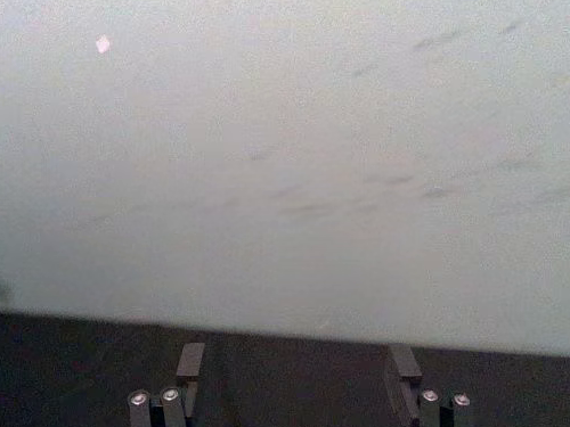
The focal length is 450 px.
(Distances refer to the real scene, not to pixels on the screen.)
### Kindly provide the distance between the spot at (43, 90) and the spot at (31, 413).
0.380 m

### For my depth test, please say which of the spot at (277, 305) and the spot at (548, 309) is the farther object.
The spot at (277, 305)

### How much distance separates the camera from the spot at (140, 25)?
0.409 m

